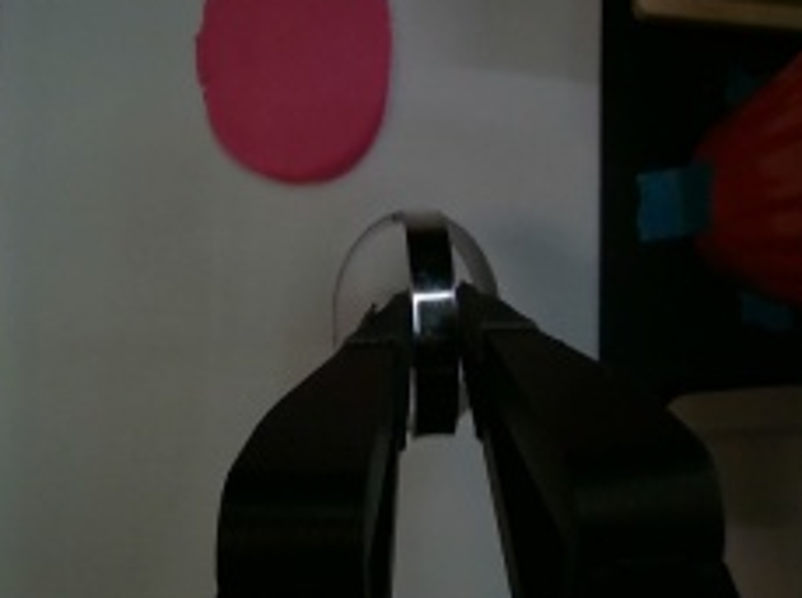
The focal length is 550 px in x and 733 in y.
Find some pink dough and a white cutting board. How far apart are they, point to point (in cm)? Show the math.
Pink dough: pixel (302, 47), depth ≈ 24.0 cm
White cutting board: pixel (99, 333), depth ≈ 23.7 cm
Difference in the image plane ≈ 12.9 cm
Depth difference = 24.0 - 23.7 = 0.3 cm
Distance = √(difference in the image plane² + depth difference²) = √(12.9² + 0.3²) = 12.9 cm
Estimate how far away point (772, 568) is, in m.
0.25
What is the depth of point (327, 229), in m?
0.24
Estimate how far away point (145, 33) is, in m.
0.24
